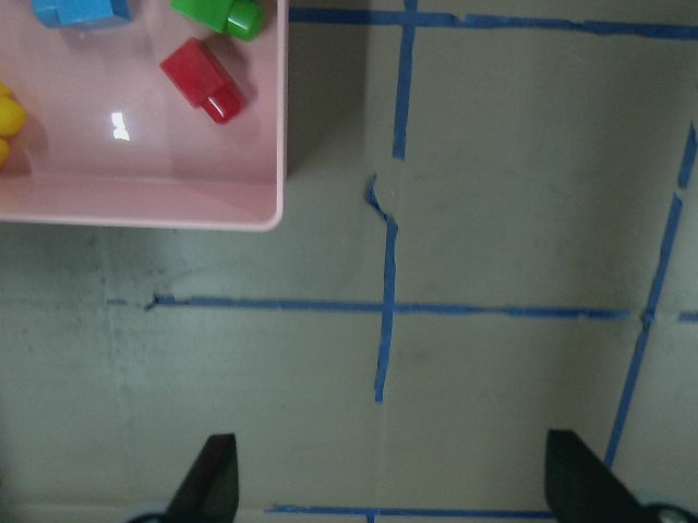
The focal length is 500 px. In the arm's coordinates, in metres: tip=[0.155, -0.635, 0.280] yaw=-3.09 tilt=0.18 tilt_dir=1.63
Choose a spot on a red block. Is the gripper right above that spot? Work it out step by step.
Red block: pixel (202, 80)
Spot straight below the gripper: (365, 239)
Error right in the picture ≈ -0.117 m
Error up in the picture ≈ 0.128 m
Picture right, in the arm's axes = (cos(yaw), sin(yaw)) = (cos(-3.09), sin(-3.09)) = (-0.999, -0.052)
Picture up, in the arm's axes = (-sin(yaw), cos(yaw)) = (0.052, -0.999)
Move = error right * picture right + error up * picture up = -0.117 * (-0.999, -0.052) + 0.128 * (0.052, -0.999) = (0.124, -0.122) m
Target = tip + move = (0.155, -0.635) + (0.124, -0.122) = (0.279, -0.757) m
Distance to move = sqrt(0.124^2 + (-0.122)^2) = 0.174 m
Lined up (within 0.02 m)? 0.174 >= 0.02, so no
